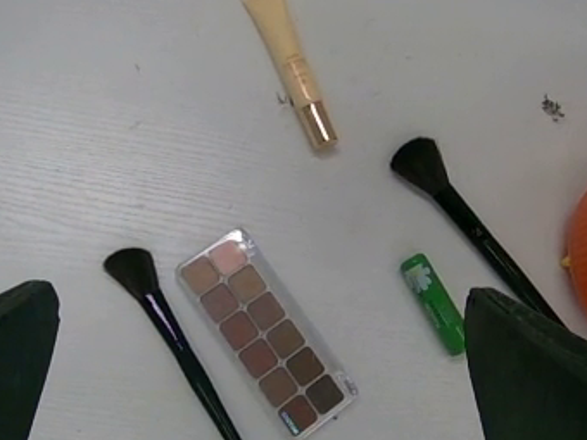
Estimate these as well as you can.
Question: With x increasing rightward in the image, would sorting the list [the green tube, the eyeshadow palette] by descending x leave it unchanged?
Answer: yes

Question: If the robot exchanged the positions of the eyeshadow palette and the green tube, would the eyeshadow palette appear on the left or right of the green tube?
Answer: right

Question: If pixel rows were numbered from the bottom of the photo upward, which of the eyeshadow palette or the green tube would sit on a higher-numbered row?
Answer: the green tube

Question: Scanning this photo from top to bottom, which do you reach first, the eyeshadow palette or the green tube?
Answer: the green tube

